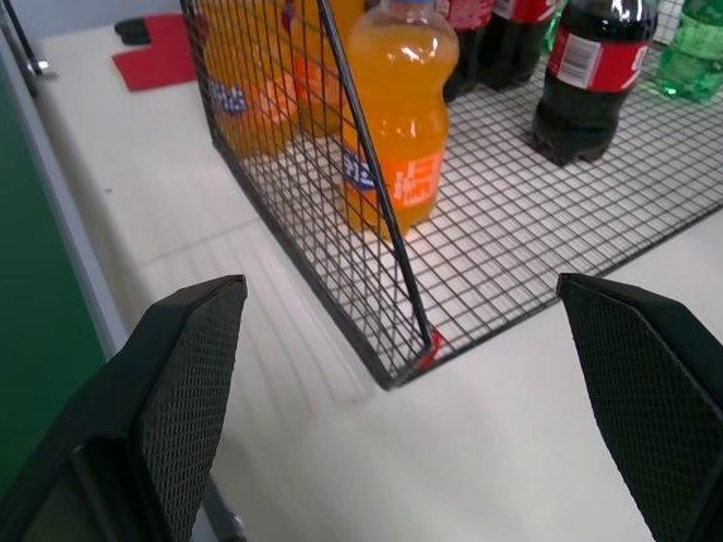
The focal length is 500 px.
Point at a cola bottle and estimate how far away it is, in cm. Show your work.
Position in the image: (608, 23)
Edge pixels: (557, 32), (642, 61)
Size in pixels = √((642 - 557)² + (61 - 32)²) = 90 px
True size ≈ 5.7 cm
Distance from the camera = focal length × true size / size in pixels = 500 × 5.7 / 90 = 31.7 cm
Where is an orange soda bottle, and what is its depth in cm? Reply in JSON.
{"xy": [403, 46], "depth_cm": 24.0}
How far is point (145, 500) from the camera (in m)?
0.061
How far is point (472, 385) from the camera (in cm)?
24.7
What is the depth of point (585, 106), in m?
0.342
